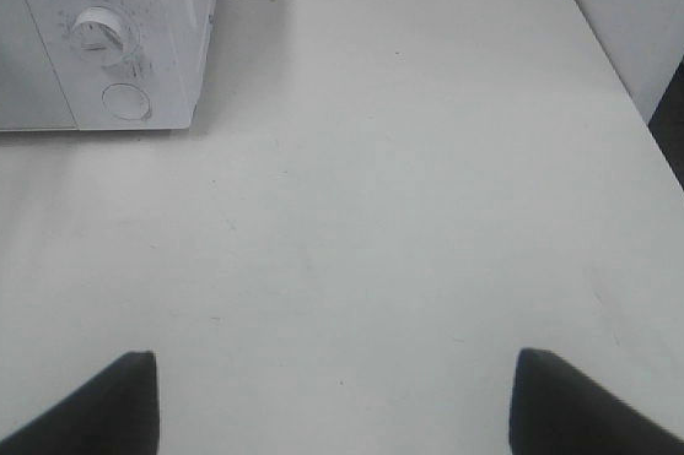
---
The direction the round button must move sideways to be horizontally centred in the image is right.
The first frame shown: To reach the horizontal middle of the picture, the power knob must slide right.
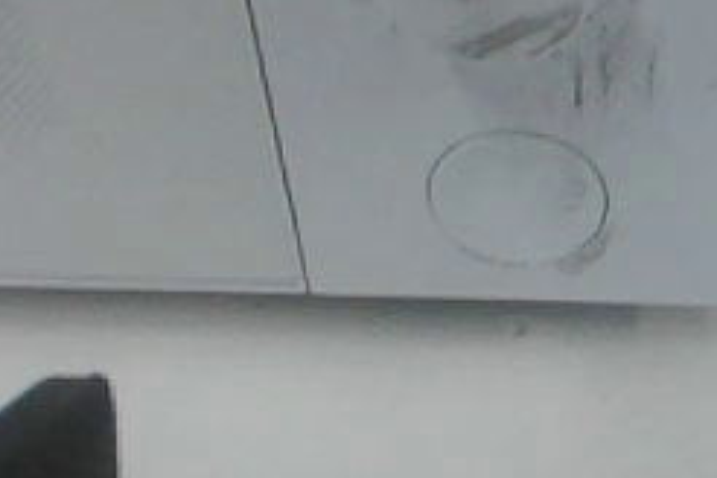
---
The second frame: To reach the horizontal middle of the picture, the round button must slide left.
